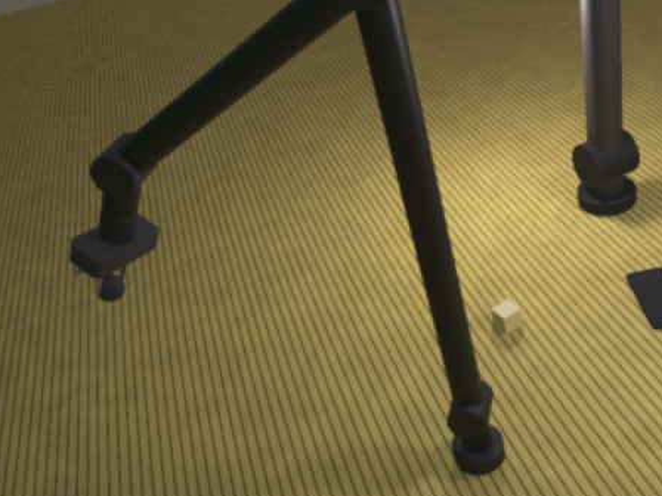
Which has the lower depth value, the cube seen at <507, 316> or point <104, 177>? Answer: Point <104, 177>
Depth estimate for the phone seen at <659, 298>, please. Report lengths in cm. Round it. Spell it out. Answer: One hundred twenty-five centimetres
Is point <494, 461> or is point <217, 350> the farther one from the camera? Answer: Point <217, 350>
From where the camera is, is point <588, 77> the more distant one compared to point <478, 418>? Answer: Yes
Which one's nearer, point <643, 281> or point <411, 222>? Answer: Point <411, 222>
